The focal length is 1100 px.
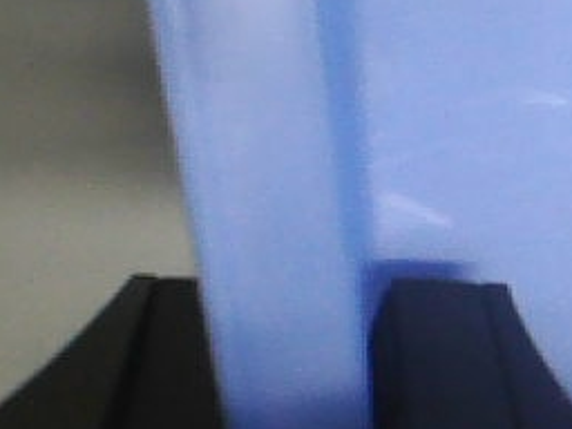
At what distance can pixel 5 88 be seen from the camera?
1.010 metres

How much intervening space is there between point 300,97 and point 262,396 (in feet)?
0.084

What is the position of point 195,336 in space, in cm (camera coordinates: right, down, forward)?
(-0.8, 1.1, 10.5)

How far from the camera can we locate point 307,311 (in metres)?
0.092

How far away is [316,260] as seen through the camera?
0.091m

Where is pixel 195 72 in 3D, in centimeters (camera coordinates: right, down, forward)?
(-0.7, -1.1, 8.5)

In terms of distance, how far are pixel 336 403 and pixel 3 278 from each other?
38.50 inches

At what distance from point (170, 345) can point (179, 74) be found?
29mm

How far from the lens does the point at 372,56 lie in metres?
0.128

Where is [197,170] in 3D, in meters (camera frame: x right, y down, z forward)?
(-0.007, -0.003, 0.088)

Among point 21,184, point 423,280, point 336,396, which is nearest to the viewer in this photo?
point 336,396

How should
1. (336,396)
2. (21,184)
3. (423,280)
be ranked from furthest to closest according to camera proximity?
(21,184), (423,280), (336,396)

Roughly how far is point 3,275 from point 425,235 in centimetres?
94.6

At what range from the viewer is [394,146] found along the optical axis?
0.429 ft

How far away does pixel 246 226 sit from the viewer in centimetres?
8.9

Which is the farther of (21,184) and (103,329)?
(21,184)

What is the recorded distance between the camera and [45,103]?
1.012 metres

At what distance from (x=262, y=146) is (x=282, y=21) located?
0.010 m

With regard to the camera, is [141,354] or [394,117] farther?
[394,117]

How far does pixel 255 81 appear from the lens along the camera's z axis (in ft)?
0.281

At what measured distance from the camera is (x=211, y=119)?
0.086 metres

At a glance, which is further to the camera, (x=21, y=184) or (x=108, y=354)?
(x=21, y=184)
